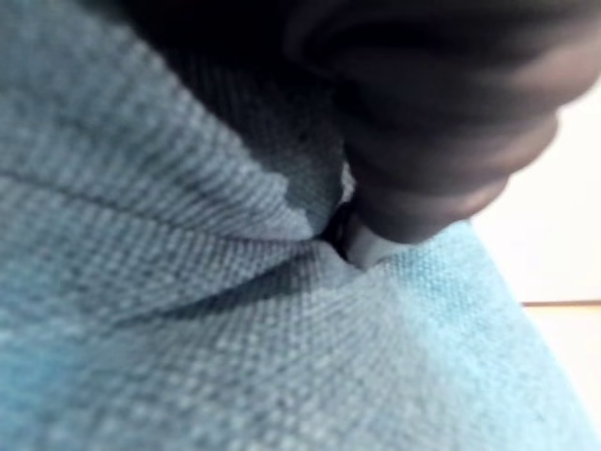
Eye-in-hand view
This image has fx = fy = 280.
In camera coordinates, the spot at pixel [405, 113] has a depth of 0.05 meters.
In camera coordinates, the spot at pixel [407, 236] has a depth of 0.07 meters.
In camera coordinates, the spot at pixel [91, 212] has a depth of 0.05 meters.
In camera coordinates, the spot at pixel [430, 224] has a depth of 0.07 meters.
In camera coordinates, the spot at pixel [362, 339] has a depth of 0.06 meters.
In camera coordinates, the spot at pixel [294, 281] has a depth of 0.07 meters.
